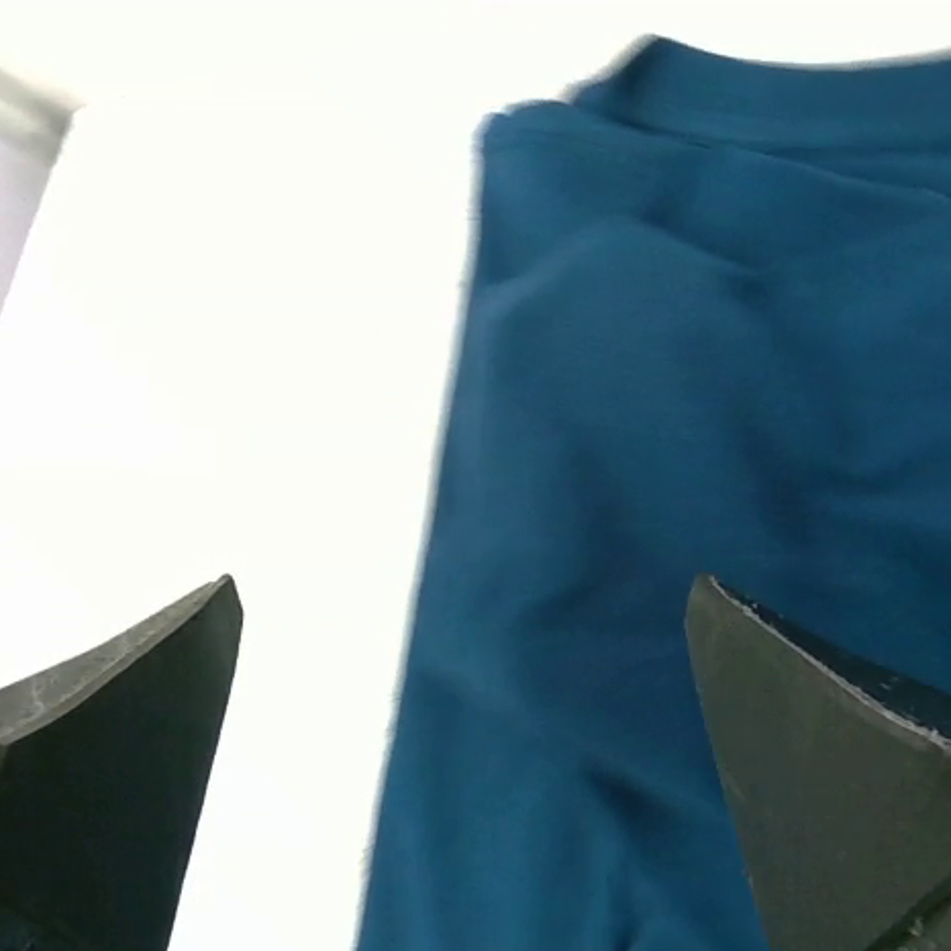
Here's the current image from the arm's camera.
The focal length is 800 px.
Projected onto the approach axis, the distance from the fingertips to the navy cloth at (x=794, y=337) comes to 8cm.
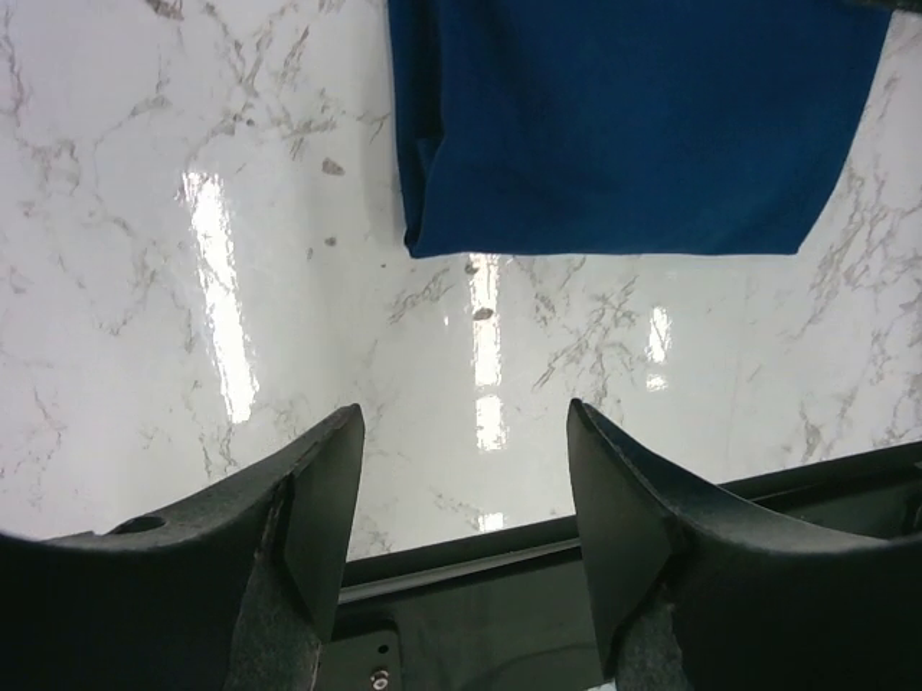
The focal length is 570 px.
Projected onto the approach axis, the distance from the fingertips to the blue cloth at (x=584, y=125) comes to 16cm.
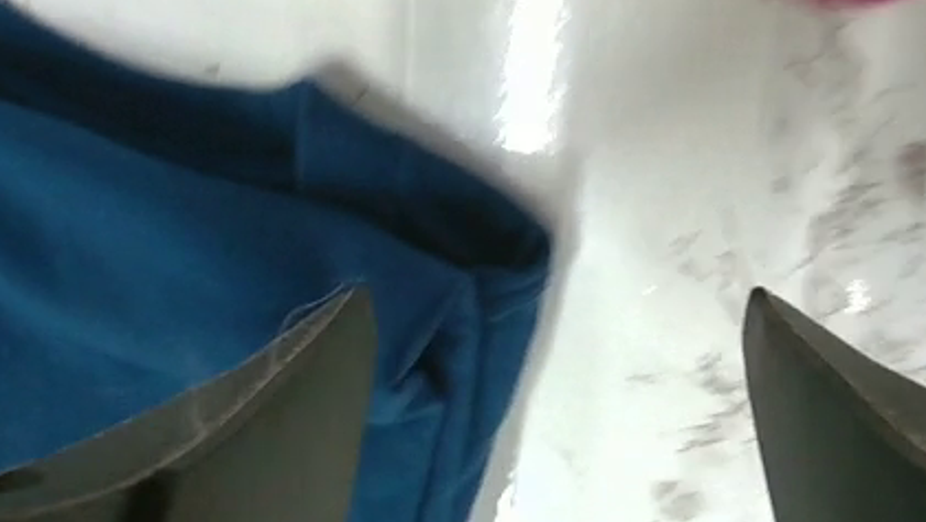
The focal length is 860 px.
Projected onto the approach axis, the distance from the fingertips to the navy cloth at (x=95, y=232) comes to 4cm.
